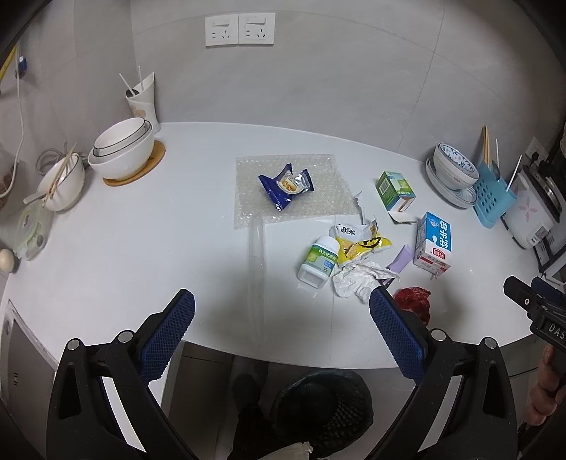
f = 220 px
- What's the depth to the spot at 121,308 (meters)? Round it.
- 0.25m.
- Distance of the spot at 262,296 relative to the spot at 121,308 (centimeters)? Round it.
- 22cm.
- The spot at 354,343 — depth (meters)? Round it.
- 0.26m.
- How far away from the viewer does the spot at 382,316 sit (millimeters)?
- 90mm.
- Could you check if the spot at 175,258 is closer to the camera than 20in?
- Yes.
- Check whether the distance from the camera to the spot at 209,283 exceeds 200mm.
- Yes.
